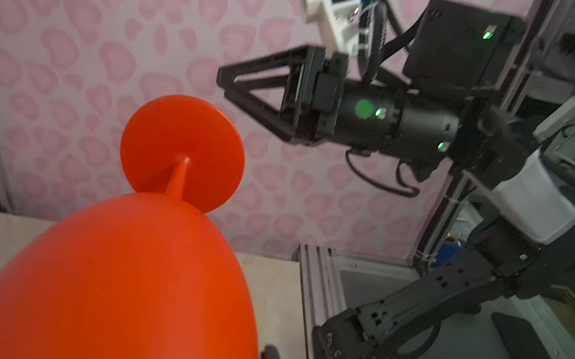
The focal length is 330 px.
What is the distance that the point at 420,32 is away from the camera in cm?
27.1

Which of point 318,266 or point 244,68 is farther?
point 318,266

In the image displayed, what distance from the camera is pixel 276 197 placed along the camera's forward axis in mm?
778

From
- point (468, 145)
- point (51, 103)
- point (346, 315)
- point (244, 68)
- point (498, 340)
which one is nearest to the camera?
point (244, 68)

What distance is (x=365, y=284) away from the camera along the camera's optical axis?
0.786 meters

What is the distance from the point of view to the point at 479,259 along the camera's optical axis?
473 mm

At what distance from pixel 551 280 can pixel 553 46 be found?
36.8 centimetres

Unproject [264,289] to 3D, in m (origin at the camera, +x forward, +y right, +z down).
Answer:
(0.703, -0.053, 0.218)

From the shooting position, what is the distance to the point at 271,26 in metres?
0.596

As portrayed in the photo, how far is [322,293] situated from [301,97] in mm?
551

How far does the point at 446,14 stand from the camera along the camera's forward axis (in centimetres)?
25.7

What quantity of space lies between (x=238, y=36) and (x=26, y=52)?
412 mm

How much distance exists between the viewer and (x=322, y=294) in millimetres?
725

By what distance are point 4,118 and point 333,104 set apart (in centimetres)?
75.3

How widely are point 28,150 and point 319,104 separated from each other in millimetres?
743

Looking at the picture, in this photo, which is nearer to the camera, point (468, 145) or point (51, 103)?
point (468, 145)

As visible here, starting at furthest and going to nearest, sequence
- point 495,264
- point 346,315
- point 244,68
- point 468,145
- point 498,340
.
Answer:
point 498,340
point 346,315
point 495,264
point 468,145
point 244,68

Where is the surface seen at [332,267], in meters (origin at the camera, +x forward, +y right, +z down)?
(0.795, 0.100, 0.193)

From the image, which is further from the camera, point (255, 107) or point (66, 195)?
point (66, 195)

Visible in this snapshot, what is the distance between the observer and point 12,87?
2.024 ft

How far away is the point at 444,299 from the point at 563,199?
0.182m

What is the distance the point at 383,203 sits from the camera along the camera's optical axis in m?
0.792

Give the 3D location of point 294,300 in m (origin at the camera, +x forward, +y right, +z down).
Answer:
(0.697, 0.009, 0.237)
